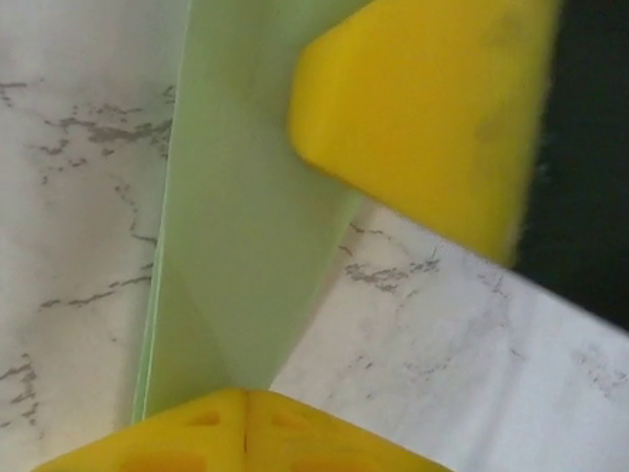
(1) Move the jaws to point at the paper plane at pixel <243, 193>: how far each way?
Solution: 0.0 in to the left, 1.5 in up.
